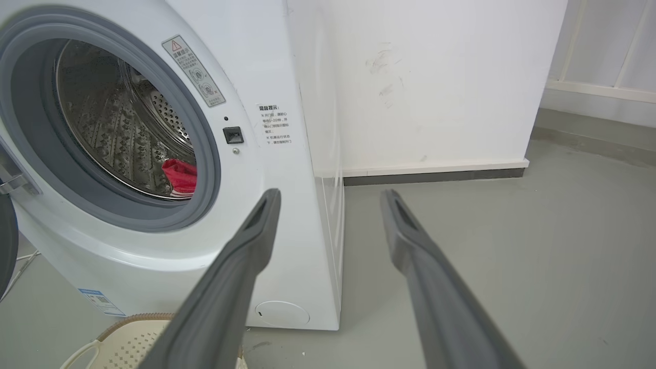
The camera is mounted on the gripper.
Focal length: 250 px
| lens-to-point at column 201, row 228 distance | 437 mm |
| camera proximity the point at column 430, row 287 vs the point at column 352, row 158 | the point at column 430, row 287 |
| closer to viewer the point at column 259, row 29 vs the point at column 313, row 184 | the point at column 259, row 29 |
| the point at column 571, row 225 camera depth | 728 mm |
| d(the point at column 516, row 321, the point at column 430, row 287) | 666 mm |
